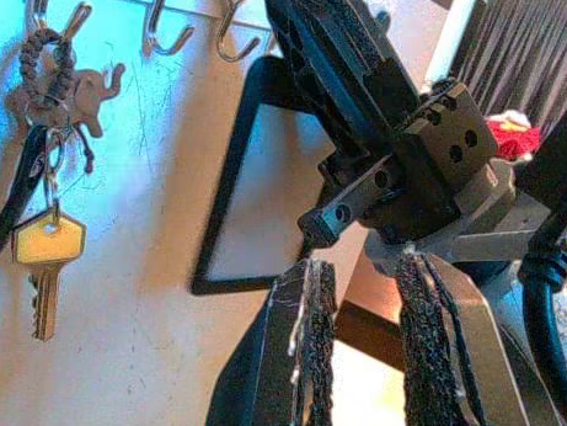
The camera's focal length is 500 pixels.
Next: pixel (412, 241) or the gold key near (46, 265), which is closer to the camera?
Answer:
the gold key near (46, 265)
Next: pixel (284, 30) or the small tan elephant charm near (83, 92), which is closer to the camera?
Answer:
the small tan elephant charm near (83, 92)
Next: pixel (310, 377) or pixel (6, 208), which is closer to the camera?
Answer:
pixel (310, 377)
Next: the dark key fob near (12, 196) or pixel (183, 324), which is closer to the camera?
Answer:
the dark key fob near (12, 196)
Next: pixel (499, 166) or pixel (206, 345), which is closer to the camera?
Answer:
pixel (499, 166)
